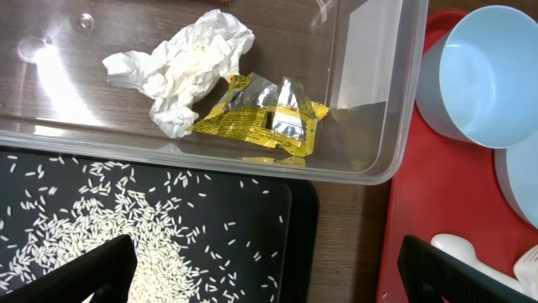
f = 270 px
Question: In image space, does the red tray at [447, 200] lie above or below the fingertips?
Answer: above

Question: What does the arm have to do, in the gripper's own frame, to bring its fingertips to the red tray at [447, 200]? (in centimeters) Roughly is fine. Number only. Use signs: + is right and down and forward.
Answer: [18, 9, 16]

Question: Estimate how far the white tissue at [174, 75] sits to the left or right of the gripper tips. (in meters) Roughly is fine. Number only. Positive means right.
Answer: -0.07

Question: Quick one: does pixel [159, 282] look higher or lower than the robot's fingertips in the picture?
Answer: lower

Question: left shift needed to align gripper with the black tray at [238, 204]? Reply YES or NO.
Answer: YES

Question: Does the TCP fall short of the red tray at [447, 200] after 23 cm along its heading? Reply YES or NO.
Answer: NO

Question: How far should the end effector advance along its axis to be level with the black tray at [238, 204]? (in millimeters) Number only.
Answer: 117

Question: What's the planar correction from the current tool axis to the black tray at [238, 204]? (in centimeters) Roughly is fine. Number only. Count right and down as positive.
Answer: [-3, 7]

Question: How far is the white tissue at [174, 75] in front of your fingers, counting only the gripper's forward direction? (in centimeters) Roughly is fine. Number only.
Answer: 13

